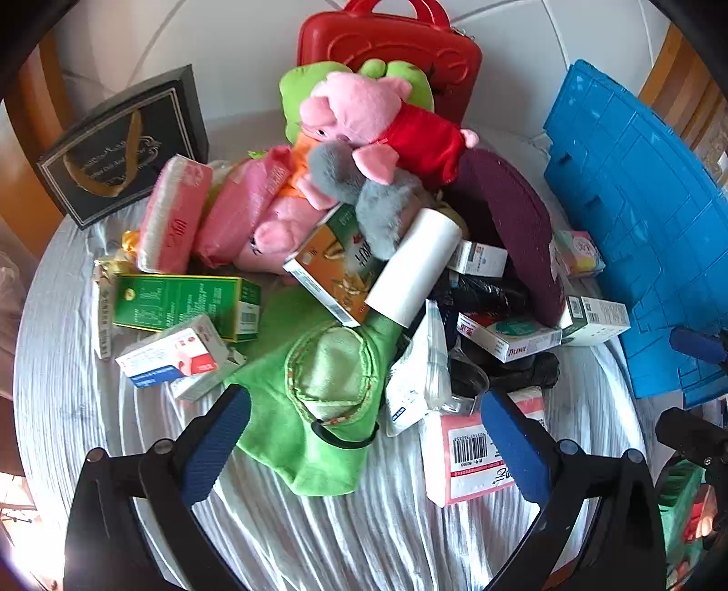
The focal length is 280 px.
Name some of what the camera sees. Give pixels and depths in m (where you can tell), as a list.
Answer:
- round tabletop (68, 363)
- green cloth (291, 408): 0.233 m
- pink pig plush (377, 122): 0.227 m
- white roll (414, 268): 0.229 m

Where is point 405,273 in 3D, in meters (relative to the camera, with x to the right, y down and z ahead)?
(0.035, -0.029, 0.231)

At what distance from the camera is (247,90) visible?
1.383 feet

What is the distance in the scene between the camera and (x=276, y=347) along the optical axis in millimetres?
253

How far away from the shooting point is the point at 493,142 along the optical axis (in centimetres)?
51.6

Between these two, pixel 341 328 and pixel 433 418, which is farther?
pixel 341 328

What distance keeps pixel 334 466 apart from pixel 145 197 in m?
0.482

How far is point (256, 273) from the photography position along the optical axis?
11.28 inches

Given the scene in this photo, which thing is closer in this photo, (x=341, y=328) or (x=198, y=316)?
(x=198, y=316)

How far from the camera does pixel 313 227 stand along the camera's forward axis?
0.257 m

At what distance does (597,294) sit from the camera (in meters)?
0.350

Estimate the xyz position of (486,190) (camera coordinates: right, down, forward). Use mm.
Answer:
(113, -108, 222)

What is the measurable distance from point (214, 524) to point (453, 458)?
0.755 ft

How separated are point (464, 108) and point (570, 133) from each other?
21.0 cm

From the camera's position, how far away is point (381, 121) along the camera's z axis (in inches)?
8.93

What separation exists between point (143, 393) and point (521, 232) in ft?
1.321

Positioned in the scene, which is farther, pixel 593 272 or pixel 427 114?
pixel 593 272

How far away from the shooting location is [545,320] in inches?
9.86
